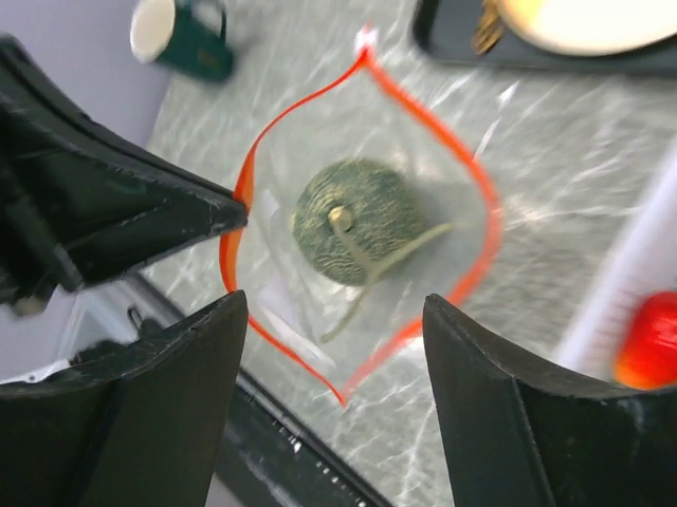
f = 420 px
Operator: Which way would a fan aimed from the green melon located at (361, 194) at the red toy fruit located at (647, 358) push the air, right or left as seen by the camera?
Robot: Right.
Operator: If the red toy fruit located at (647, 358) were moved farther out on its current side of the gripper, which way would it go in the image, right or left?
Robot: Right.
Operator: Suppose you tipped the photo onto its side so its top edge faced right. Which of the green melon located at (361, 194) or the red toy fruit located at (647, 358) would sit nearer the left edge?
Robot: The red toy fruit.
Operator: With a gradient filter shading the lower part of the frame, which of the green melon located at (361, 194) or the red toy fruit located at (647, 358) receives heavier shading?
Robot: The red toy fruit.
